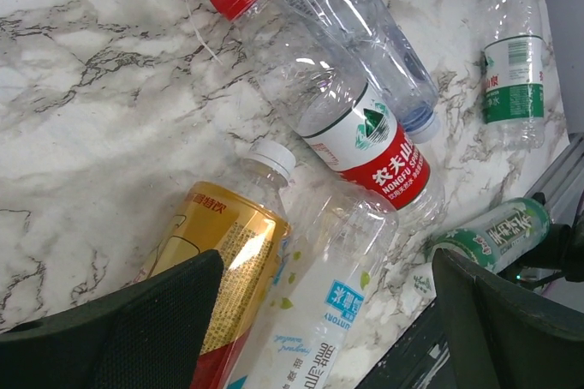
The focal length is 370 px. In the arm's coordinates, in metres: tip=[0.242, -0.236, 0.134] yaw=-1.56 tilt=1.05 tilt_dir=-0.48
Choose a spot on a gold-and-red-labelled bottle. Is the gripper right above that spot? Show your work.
Gold-and-red-labelled bottle: at (230, 220)
Spot straight below the gripper: (254, 244)
Offset right in the picture ≈ -0.011 m
Offset up in the picture ≈ 0.013 m
Picture right, in the arm's axes = (cos(yaw), sin(yaw)) = (cos(-1.56), sin(-1.56)) = (0.011, -1.000)
Picture up, in the arm's axes = (-sin(yaw), cos(yaw)) = (1.000, 0.011)
Move = offset right * picture right + offset up * picture up = -0.011 * (0.011, -1.000) + 0.013 * (1.000, 0.011) = (0.013, 0.011) m
Goal = tip + move = (0.242, -0.236) + (0.013, 0.011) = (0.255, -0.225) m
Distance to move = sqrt(0.013^2 + 0.011^2) = 0.017 m
Lined up (within 0.02 m)? 0.017 < 0.02, so yes
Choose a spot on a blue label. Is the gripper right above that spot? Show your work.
Blue label: at (344, 299)
Spot straight below the gripper: (254, 244)
Offset right in the picture ≈ 0.066 m
Offset up in the picture ≈ -0.040 m
Picture right, in the arm's axes = (cos(yaw), sin(yaw)) = (cos(-1.56), sin(-1.56)) = (0.011, -1.000)
Picture up, in the arm's axes = (-sin(yaw), cos(yaw)) = (1.000, 0.011)
Move = offset right * picture right + offset up * picture up = 0.066 * (0.011, -1.000) + (-0.040) * (1.000, 0.011) = (-0.039, -0.066) m
Goal = tip + move = (0.242, -0.236) + (-0.039, -0.066) = (0.203, -0.302) m
Distance to move = sqrt((-0.039)^2 + (-0.066)^2) = 0.077 m
Lined up (within 0.02 m)? 0.077 >= 0.02, so no
